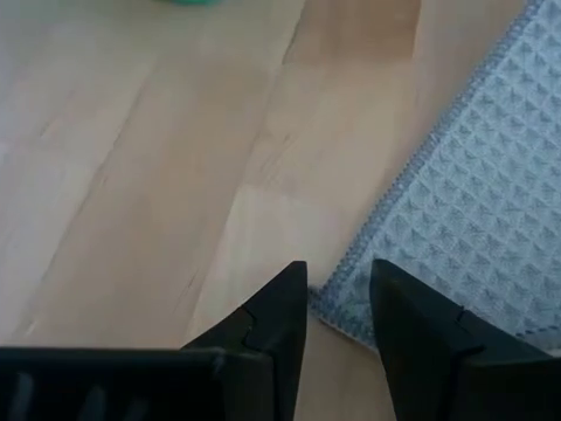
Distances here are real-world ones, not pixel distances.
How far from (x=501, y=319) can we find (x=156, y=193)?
0.115 metres

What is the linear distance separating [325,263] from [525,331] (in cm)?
6.1

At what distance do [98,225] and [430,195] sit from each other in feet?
0.355

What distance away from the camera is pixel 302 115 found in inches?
5.50

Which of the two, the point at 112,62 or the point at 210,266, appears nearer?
the point at 210,266

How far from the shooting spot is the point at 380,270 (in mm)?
94

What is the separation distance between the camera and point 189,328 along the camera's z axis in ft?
0.365

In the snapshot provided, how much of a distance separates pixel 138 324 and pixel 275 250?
0.045 meters

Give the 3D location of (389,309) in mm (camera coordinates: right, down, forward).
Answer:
(25, 22, 84)

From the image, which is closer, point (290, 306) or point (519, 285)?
point (290, 306)

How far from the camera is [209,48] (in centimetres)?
15.5

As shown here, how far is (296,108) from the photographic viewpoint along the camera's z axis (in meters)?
0.141

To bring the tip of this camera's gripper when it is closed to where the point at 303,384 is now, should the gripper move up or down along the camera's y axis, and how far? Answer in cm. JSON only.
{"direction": "down", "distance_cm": 2.7}

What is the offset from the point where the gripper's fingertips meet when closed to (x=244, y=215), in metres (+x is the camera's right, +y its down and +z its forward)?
(-0.028, -0.019, 0.016)

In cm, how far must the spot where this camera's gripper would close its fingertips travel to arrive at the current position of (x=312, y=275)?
0.9

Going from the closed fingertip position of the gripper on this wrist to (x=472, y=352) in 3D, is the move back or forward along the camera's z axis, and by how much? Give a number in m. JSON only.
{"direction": "back", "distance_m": 0.053}

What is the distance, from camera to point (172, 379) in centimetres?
3.5

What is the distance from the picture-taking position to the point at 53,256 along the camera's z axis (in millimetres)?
122

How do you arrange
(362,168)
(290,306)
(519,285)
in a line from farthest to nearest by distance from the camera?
(362,168)
(519,285)
(290,306)

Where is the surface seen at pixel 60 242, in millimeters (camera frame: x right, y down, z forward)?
(-70, 10, 124)

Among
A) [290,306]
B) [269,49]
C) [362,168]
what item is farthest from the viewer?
[269,49]

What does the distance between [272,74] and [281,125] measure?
0.025 m

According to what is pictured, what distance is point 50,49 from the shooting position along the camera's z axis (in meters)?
0.158

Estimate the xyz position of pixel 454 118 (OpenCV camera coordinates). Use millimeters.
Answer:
(61, -32, 130)

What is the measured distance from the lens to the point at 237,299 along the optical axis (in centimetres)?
11.4

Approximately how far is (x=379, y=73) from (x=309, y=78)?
2.8cm

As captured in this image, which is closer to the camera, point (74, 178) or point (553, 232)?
point (553, 232)
